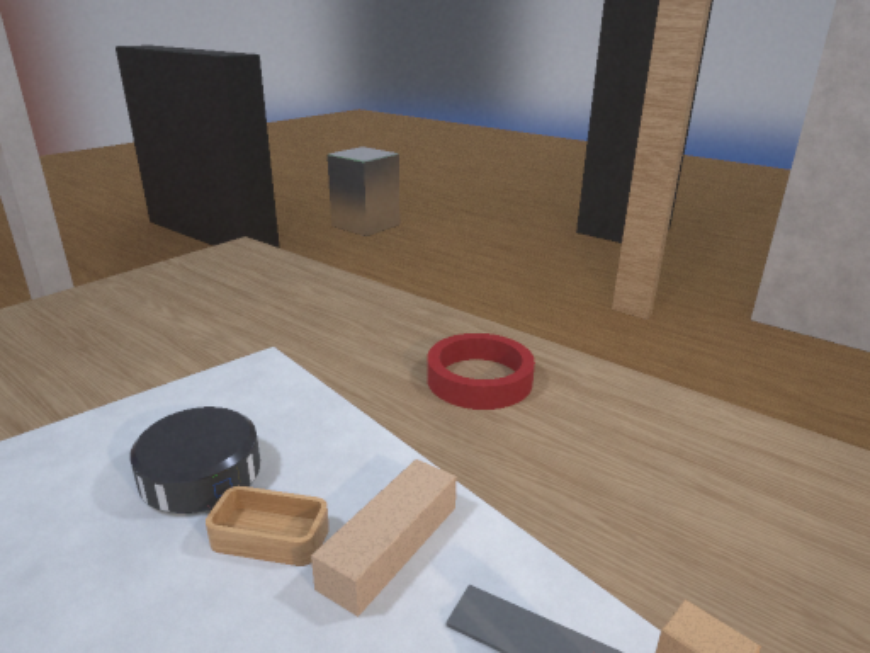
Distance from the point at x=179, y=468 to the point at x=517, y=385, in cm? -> 27.6
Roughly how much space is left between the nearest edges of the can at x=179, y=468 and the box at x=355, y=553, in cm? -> 9.7
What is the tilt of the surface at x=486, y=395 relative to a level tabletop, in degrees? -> 88
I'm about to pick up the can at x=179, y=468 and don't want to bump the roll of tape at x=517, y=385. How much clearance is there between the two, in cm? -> 16.3
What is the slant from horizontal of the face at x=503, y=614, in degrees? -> 0
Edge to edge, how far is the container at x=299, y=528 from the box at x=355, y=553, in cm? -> 1.6
